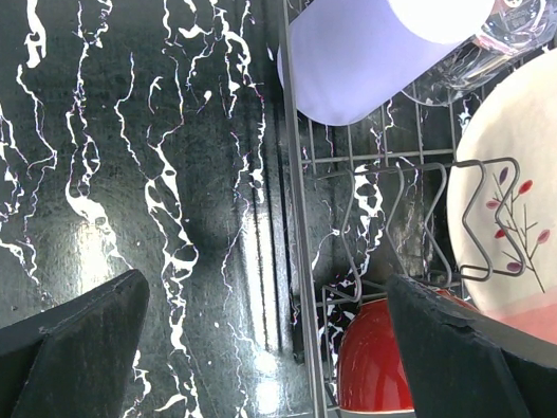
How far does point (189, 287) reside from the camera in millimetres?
309

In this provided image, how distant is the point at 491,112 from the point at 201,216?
0.228 m

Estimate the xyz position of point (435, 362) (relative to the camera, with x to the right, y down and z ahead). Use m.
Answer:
(0.041, 0.040, 0.106)

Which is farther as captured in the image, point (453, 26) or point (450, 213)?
point (450, 213)

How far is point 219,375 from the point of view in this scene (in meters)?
0.314

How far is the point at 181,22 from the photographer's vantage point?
31.0cm

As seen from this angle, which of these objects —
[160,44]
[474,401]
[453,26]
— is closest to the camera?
[474,401]

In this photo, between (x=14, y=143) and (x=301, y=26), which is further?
(x=14, y=143)

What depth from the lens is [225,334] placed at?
31.5cm

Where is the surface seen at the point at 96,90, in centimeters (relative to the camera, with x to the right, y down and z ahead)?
(-13.0, -8.5, 29.6)

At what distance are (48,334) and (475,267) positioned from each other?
31.2 centimetres

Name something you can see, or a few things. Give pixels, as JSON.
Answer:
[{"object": "dish rack", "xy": [301, 242]}]

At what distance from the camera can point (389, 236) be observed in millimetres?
345

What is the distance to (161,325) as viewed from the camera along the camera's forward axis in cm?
30.4

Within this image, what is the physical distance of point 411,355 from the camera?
0.404ft

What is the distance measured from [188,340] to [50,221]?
132mm

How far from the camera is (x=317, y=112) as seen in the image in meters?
0.291

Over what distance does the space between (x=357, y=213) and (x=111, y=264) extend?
0.196m
